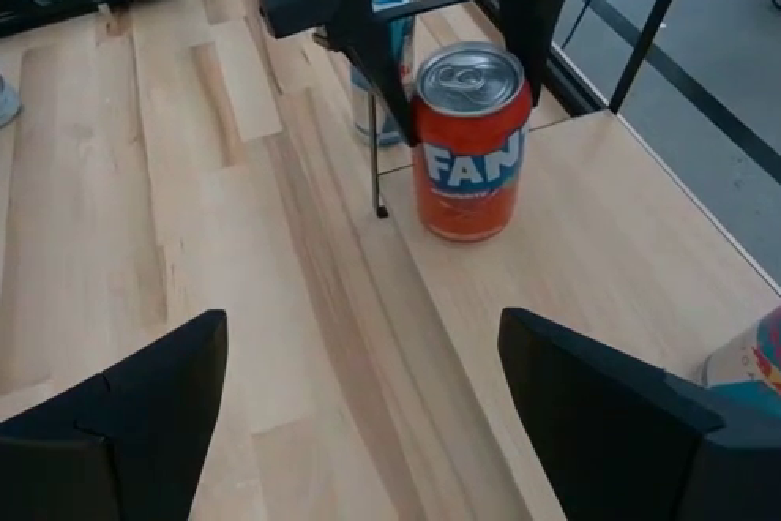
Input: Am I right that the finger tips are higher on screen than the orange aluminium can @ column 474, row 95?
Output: No.
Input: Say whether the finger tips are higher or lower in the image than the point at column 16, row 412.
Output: In the image, the finger tips appear higher than the point at column 16, row 412.
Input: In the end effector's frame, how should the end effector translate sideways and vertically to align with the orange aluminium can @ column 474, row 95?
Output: Move the gripper 6.6 cm to the right and 3.3 cm up.
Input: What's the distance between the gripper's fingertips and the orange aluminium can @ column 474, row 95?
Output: My estimate: 18.7 cm.
